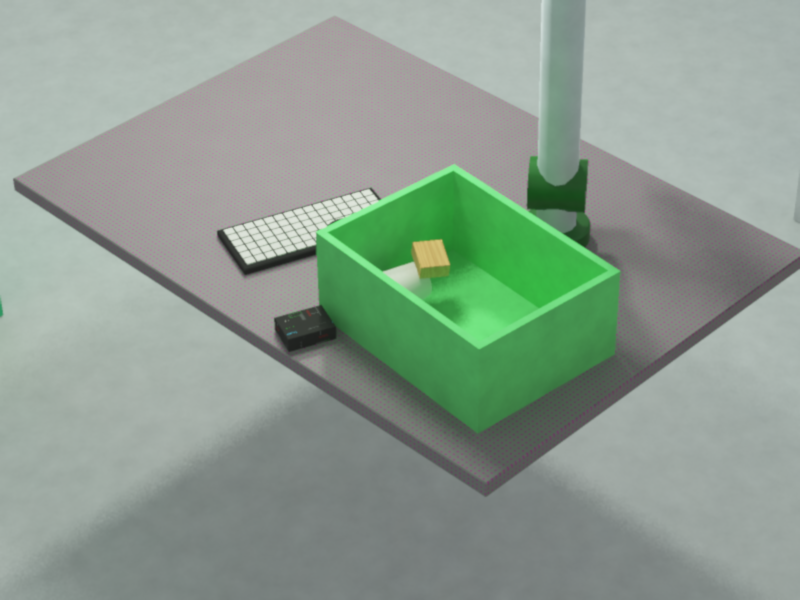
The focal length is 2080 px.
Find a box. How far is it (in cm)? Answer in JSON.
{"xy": [305, 328], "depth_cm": 341.6}
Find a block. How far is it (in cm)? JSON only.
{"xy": [430, 259], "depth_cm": 343.6}
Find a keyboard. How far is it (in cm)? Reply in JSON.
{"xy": [288, 232], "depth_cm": 364.7}
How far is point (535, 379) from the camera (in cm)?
328.1
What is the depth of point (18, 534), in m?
4.101
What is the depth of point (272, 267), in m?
3.595
